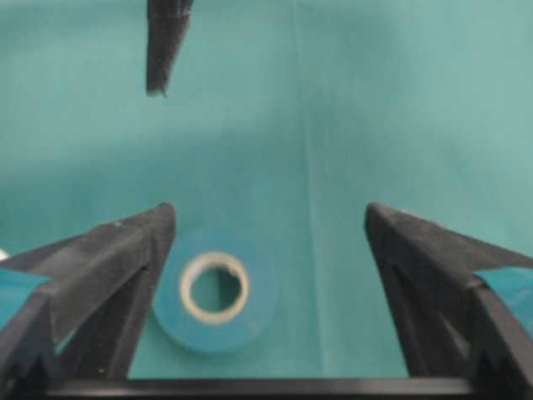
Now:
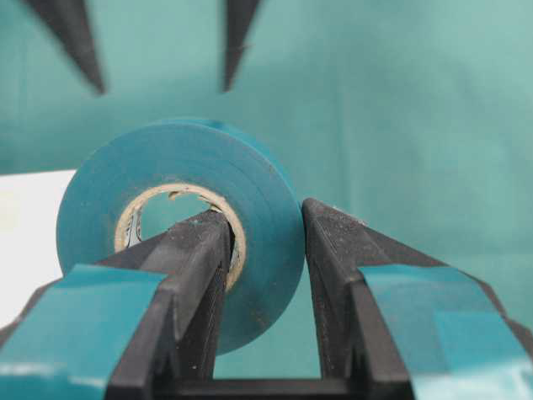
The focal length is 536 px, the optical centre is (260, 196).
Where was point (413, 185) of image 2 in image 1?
hidden
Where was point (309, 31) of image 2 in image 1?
[264, 96]
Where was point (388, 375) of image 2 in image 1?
on the gripper
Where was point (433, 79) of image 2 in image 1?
[409, 151]
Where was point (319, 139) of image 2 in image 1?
[275, 217]
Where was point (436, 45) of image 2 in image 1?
[410, 113]
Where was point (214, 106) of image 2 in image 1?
[148, 176]
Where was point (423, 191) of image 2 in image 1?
hidden
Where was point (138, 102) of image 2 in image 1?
[55, 170]
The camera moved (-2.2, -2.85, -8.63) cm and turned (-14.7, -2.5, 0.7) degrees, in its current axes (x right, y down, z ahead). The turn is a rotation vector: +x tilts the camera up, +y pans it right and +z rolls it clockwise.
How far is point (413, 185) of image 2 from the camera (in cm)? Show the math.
Match in image 1: hidden, so can't triangulate
Depth ~ 41.5 cm
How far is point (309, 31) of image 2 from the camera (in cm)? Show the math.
Match in image 1: (264, 96)
Lens distortion: small
With the camera's turn undone = (264, 96) rotated by (14.7, 2.5, -0.7) degrees = (287, -57)
Parallax in y = -57 - 31 = -88 px
Pixels from centre = -57 - 196 = -253 px
Depth = (focal length * move down - pixels from centre * move ahead) / parallax = (536 * (-2.85) - (-253) * (-8.63)) / (-88) = (-1527.6 - 2183.39) / (-88) = -3710.99 / (-88) = 42.2 cm
